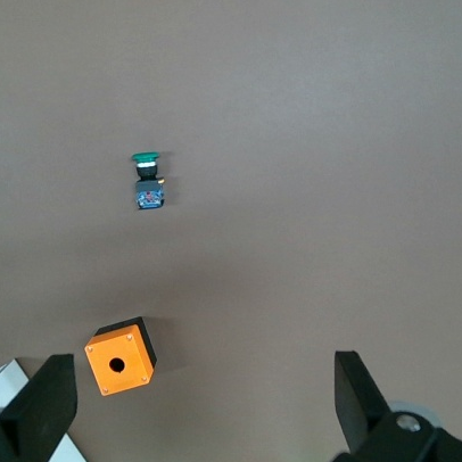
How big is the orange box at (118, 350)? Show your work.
Physical size ≈ 9.3 cm
Endpoints: (110, 326), (132, 387)
Size in the image = sqrt((132 - 110)^2 + (387 - 326)^2) = 65 px
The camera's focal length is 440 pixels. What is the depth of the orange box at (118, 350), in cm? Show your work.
Distance from the camera = focal length * physical size / size in the image = 440 * 9.3 / 65 = 63.0 cm
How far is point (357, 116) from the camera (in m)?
0.625
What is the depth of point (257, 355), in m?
0.675
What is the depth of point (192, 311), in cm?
66.8
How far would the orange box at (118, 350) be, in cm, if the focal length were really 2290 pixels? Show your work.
Distance from the camera = focal length * physical size / size in the image = 2290 * 9.3 / 65 = 327.6 cm
